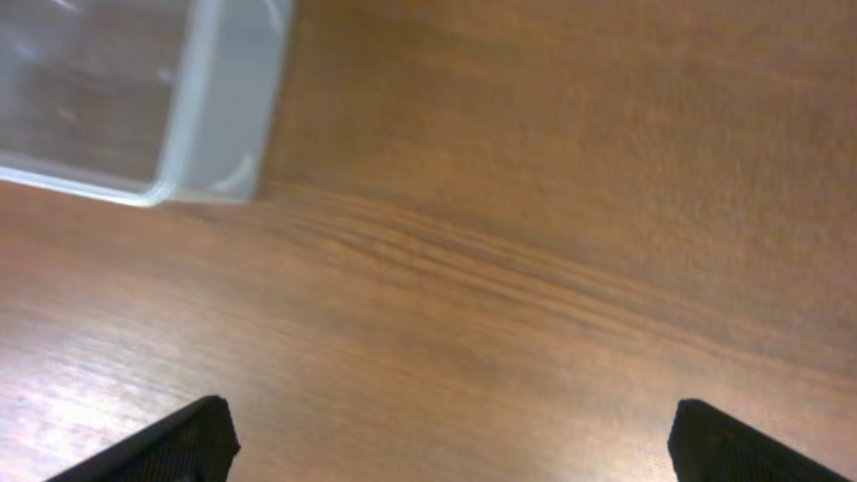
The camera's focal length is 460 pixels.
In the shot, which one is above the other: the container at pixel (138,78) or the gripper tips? The container at pixel (138,78).
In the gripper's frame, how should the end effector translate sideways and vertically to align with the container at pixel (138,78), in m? Left by 0.234 m; up by 0.049 m.
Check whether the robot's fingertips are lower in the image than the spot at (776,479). No.
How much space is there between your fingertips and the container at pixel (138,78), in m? 0.376 m.
